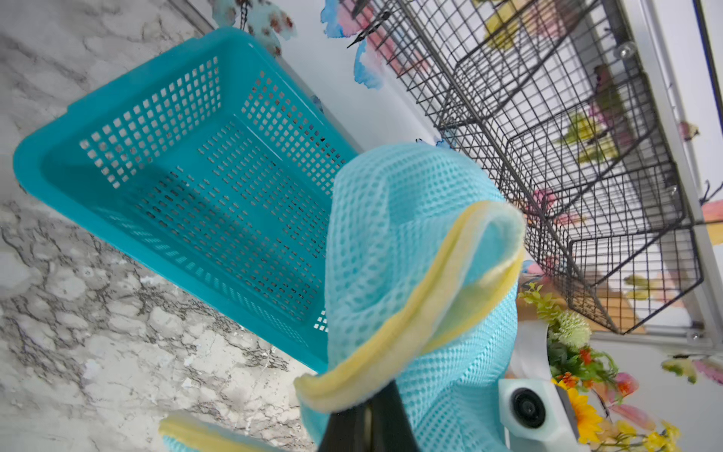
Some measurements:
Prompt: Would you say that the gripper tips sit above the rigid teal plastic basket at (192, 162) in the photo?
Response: Nope

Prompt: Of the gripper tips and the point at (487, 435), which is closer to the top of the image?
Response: The gripper tips

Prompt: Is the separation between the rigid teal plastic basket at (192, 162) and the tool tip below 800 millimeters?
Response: Yep

